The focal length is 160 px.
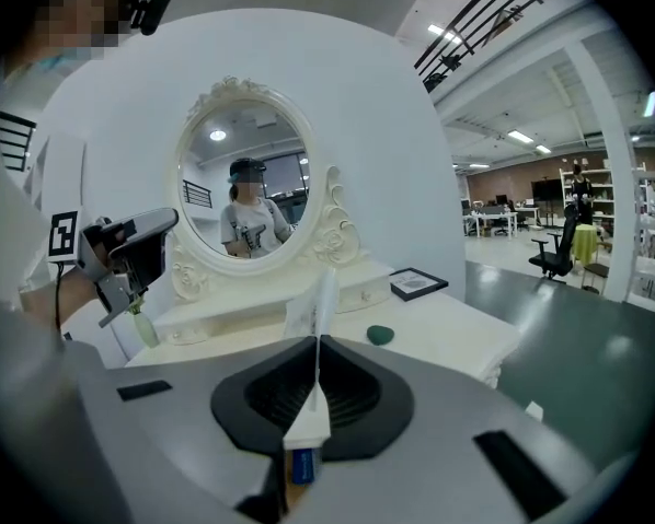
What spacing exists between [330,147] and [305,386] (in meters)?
0.571

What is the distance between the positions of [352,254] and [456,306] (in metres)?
0.322

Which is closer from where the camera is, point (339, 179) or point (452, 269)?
point (339, 179)

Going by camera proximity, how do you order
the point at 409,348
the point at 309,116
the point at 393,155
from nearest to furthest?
the point at 409,348 → the point at 309,116 → the point at 393,155

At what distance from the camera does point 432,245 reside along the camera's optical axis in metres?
0.623

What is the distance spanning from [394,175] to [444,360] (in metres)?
0.566

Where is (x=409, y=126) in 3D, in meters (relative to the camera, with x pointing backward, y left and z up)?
(-0.512, -0.331, 0.544)

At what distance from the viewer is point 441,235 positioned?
0.628m

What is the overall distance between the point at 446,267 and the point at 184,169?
1131 millimetres

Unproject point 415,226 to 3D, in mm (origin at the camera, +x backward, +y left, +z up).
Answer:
(-588, -340, 134)

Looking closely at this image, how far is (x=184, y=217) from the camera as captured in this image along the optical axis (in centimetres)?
43.2

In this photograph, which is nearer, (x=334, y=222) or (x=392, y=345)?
(x=392, y=345)

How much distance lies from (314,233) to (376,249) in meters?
0.225

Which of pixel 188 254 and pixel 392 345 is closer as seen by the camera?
pixel 392 345

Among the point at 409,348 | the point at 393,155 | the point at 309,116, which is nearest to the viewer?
the point at 409,348

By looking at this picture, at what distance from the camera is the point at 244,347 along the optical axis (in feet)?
1.170

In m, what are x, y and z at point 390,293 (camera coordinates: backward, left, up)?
(-0.451, -0.179, -0.091)

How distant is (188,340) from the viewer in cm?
38.2

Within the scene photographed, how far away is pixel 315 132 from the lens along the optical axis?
1.426ft

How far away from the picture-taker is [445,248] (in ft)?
2.111

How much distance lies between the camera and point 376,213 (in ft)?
1.760

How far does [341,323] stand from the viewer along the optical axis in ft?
1.292

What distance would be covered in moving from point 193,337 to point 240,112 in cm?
83.1
